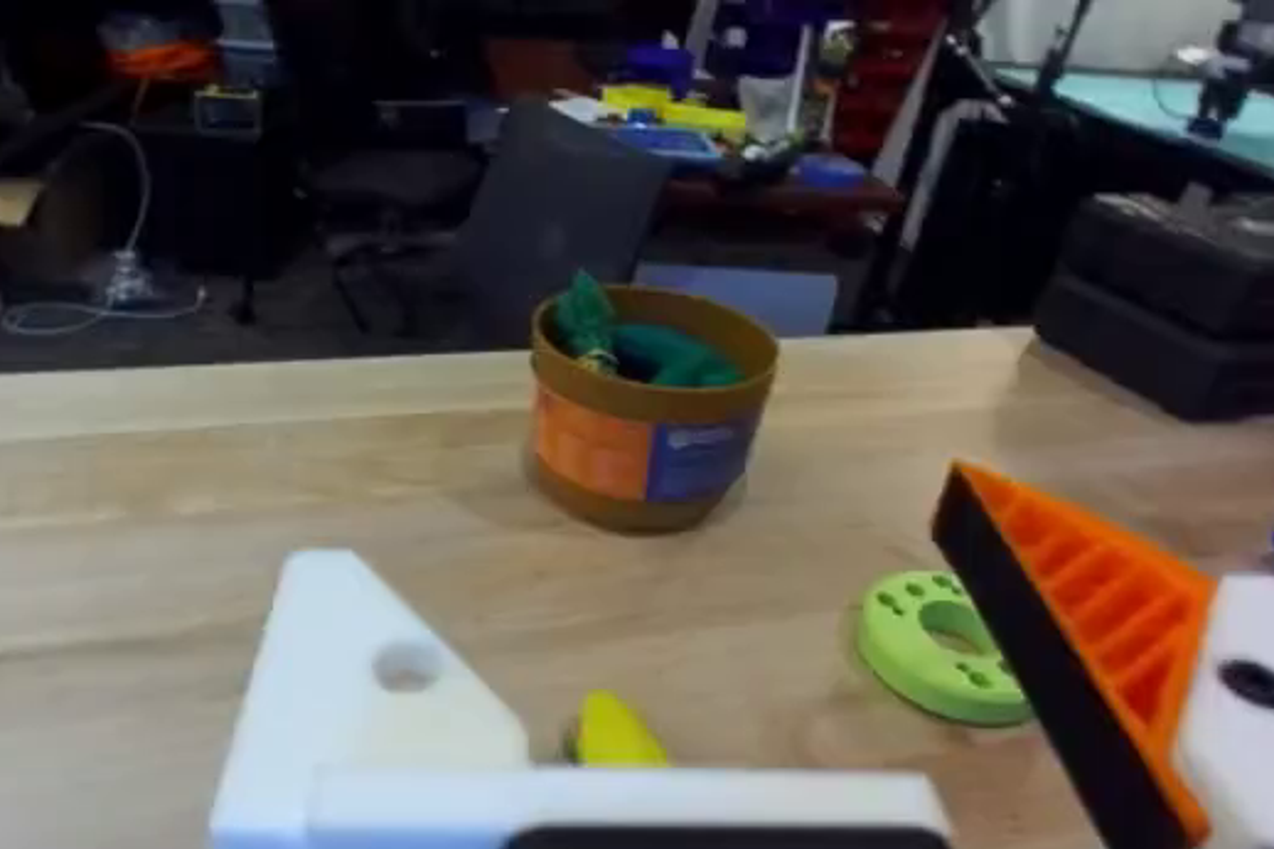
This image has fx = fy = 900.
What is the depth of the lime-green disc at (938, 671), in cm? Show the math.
Real span ≈ 8.2 cm
Endpoints: (885, 576), (968, 724)
Span in pixels = sqrt((968 - 885)^2 + (724 - 576)^2) = 170 px
Depth = focal length * real span / span in pixels = 900 * 8.2 / 170 = 43.4 cm
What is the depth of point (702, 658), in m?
0.426
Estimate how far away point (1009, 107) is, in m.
1.909
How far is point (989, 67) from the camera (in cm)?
222.6
